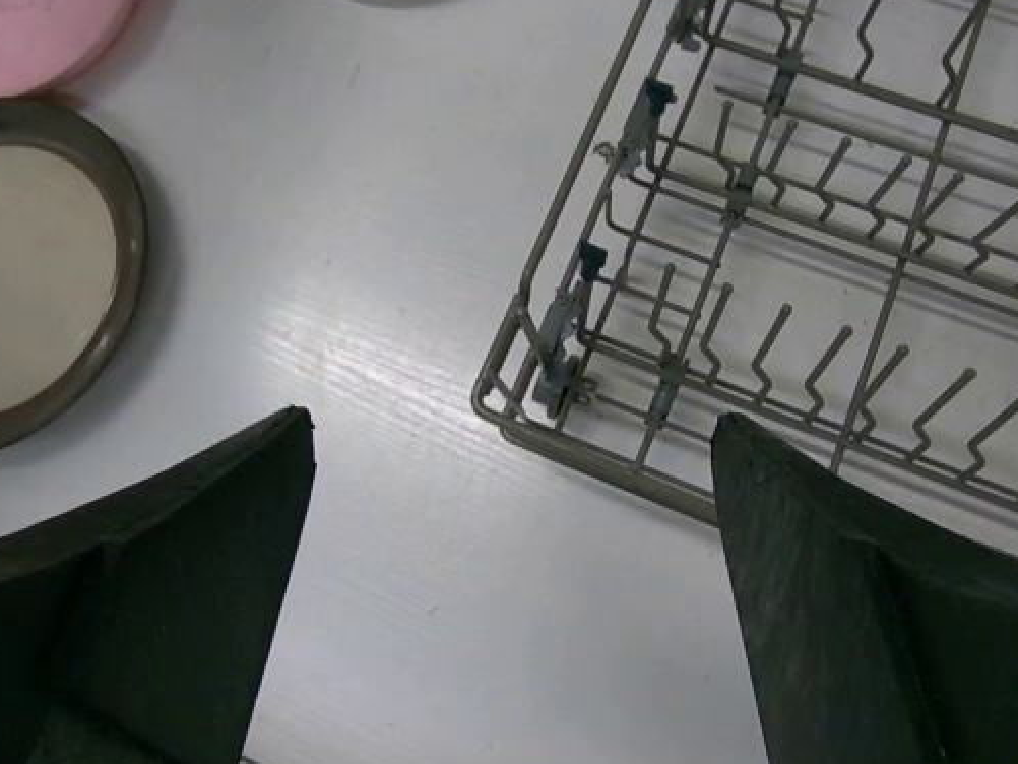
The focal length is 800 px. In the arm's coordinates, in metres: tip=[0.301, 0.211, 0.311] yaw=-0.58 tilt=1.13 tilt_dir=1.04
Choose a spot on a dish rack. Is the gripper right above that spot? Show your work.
Dish rack: at (854, 216)
Where the gripper would land: (595, 502)
Error right in the image ≈ 0.147 m
Error up in the image ≈ 0.156 m
Image right, in the arm's axes = (cos(yaw), sin(yaw)) = (cos(-0.58), sin(-0.58)) = (0.836, -0.548)
Image up, in the arm's axes = (-sin(yaw), cos(yaw)) = (0.548, 0.836)
Move = error right × image right + error up × image up = 0.147 × (0.836, -0.548) + 0.156 × (0.548, 0.836) = (0.208, 0.050) m
Target = tip + move = (0.301, 0.211) + (0.208, 0.050) = (0.509, 0.261) m
Distance to move = √(0.208² + 0.050²) = 0.214 m
Lined up (within 0.02 m)? 0.214 ≥ 0.02, so no
